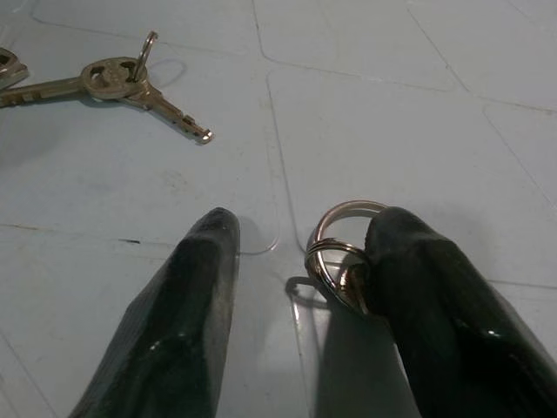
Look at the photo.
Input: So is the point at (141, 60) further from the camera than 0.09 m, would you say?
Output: Yes.
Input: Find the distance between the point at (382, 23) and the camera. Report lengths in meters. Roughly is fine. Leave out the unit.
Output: 0.22
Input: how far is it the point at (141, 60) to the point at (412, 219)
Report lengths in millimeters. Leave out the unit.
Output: 115
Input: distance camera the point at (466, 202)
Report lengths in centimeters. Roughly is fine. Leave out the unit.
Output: 14
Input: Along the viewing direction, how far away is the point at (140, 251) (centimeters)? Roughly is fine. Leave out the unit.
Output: 10
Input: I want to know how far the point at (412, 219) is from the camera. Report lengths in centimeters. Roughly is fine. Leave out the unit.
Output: 9
